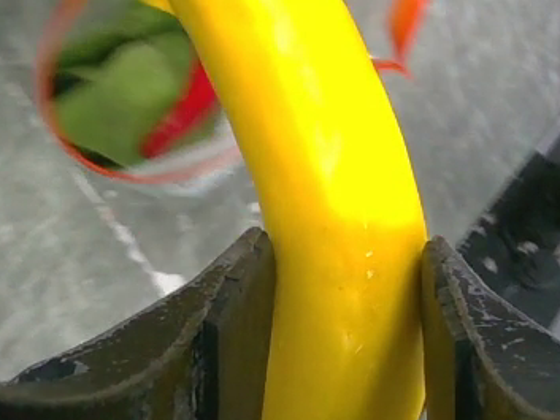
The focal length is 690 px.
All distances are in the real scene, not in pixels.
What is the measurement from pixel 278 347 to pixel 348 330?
1.5cm

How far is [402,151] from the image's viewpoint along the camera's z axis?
0.478 ft

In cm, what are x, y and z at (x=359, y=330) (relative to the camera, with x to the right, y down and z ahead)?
(1.6, 2.4, 13.6)

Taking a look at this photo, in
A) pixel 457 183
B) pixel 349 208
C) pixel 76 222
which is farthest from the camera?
pixel 457 183

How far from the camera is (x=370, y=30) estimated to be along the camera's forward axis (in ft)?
1.851

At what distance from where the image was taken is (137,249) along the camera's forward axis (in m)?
0.418

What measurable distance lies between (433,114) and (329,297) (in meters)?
0.474

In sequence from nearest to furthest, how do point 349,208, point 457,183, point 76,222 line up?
point 349,208 → point 76,222 → point 457,183

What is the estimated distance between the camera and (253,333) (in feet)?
0.392

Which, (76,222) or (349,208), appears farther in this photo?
(76,222)

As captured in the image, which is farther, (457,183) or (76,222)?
(457,183)

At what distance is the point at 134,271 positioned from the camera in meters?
0.413

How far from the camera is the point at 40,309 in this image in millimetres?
383

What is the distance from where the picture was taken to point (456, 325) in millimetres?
91

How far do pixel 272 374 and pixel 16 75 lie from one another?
12.41 inches

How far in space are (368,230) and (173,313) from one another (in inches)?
1.95

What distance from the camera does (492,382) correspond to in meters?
0.068

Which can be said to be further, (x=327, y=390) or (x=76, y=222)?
(x=76, y=222)

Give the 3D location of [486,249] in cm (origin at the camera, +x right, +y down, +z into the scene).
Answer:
(18.0, 3.5, 58.0)

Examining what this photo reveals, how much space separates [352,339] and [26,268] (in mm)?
287

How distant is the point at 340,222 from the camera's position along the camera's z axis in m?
0.136

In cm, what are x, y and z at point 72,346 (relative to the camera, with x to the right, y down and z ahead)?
(-10.8, 7.2, 38.7)
